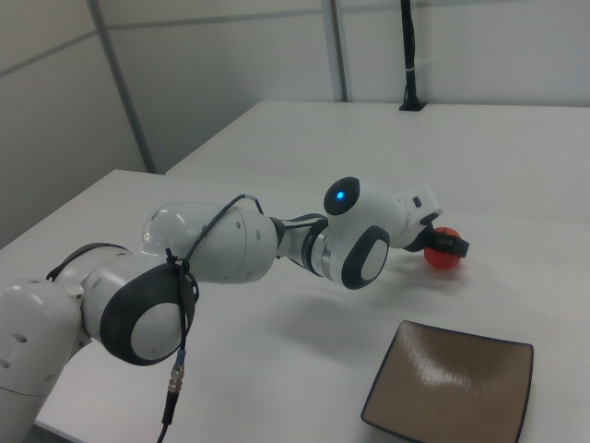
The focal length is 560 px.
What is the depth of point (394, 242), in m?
0.967
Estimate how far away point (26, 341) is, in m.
0.580
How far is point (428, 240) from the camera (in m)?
1.013
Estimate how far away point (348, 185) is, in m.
0.884
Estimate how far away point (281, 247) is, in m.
0.931
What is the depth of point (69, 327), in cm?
61.3
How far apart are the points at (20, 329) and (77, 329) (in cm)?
6.5
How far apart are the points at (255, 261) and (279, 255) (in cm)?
20.7
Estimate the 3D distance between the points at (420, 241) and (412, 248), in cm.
2.4
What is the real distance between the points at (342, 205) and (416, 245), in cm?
20.7
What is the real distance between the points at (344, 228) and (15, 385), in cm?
50.1
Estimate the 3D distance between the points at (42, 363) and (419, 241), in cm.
64.8
